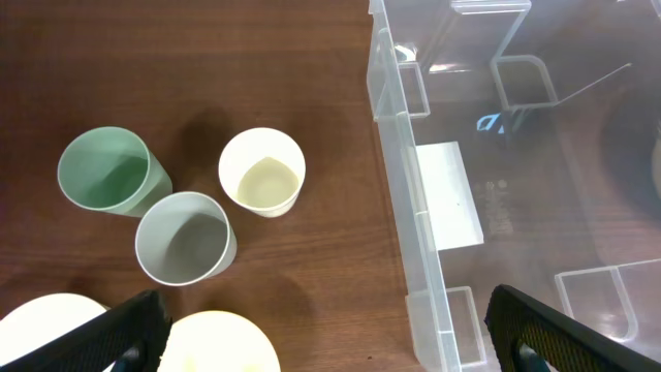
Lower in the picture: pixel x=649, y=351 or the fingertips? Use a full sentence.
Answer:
Pixel x=649, y=351 is lower in the picture.
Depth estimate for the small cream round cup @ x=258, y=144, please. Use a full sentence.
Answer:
The small cream round cup @ x=258, y=144 has a depth from the camera of 32.7 centimeters.
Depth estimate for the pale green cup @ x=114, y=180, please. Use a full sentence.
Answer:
The pale green cup @ x=114, y=180 has a depth from the camera of 34.9 centimeters.
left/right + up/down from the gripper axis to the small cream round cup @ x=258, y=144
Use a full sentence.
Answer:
To center the small cream round cup @ x=258, y=144 on the tool axis, the gripper moves 7.1 centimeters to the left and 3.4 centimeters down.
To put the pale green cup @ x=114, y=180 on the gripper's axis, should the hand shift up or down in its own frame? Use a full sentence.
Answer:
For pointing at the pale green cup @ x=114, y=180, the required vertical shift in gripper coordinates is down.
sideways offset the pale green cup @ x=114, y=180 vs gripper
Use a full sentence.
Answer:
I need to move sideways to line up with the pale green cup @ x=114, y=180, and the move is 22.8 centimeters to the left.
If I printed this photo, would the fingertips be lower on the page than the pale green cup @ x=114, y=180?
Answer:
Yes.
